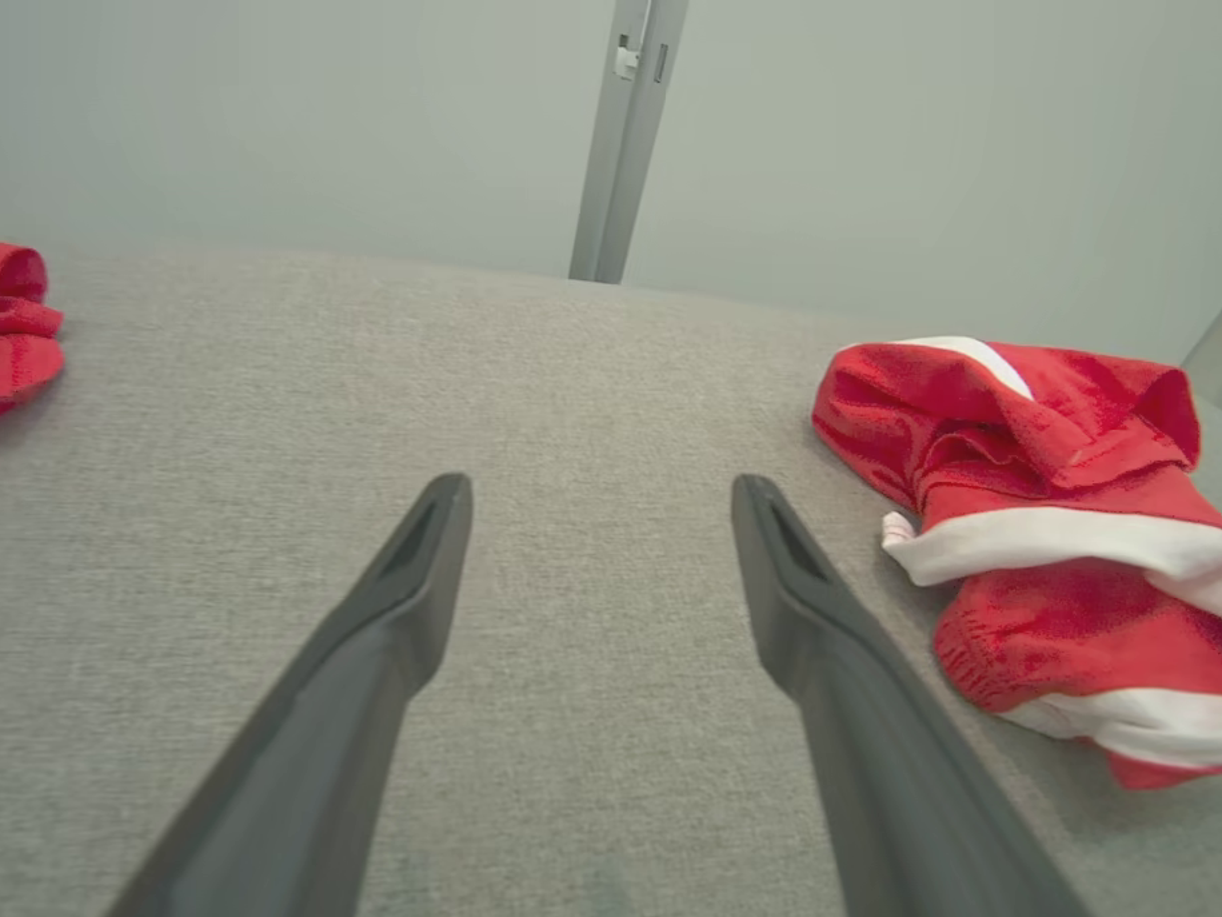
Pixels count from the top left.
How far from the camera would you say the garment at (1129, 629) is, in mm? 196 millimetres, roughly.
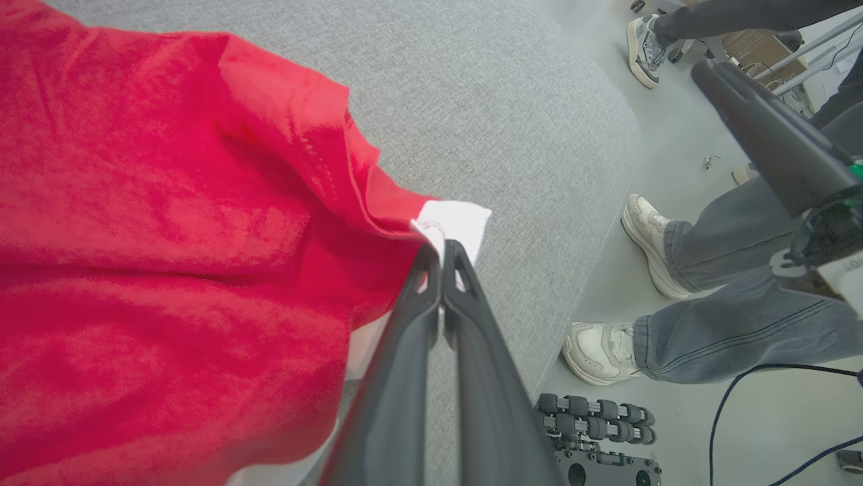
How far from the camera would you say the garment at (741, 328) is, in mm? 470 millimetres, roughly.
